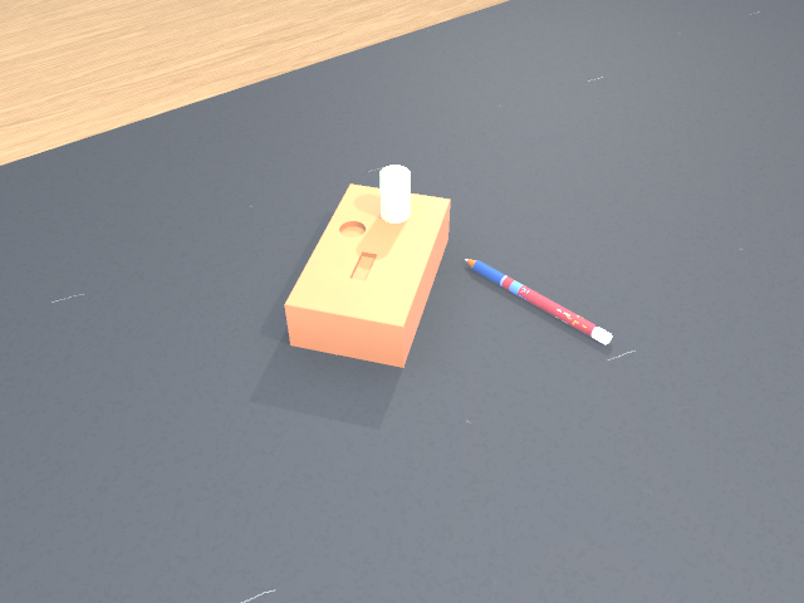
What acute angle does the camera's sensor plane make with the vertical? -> 44°
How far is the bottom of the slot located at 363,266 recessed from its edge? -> 4 millimeters
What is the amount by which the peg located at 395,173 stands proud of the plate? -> 35 millimeters
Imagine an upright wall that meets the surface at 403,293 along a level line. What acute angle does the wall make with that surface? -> 90°
